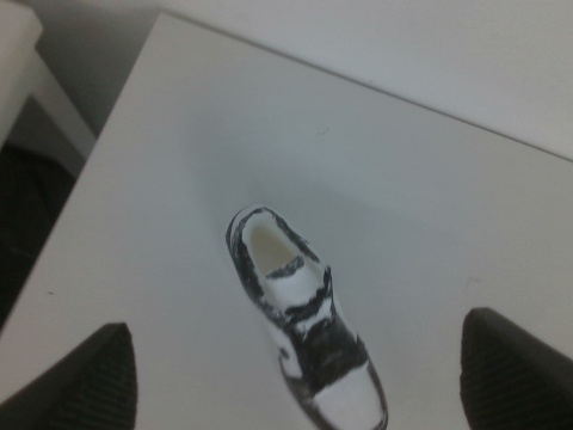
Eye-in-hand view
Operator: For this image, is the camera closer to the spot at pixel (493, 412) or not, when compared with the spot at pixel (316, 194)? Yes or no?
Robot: Yes.
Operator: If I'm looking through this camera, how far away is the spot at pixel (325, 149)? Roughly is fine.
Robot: It's roughly 43 cm from the lens.
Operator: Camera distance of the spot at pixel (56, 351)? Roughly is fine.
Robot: I'd estimate 37 cm.
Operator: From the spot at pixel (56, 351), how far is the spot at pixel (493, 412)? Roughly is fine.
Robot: Roughly 33 cm in a straight line.
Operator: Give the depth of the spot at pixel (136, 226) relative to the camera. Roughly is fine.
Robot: I'd estimate 40 cm.
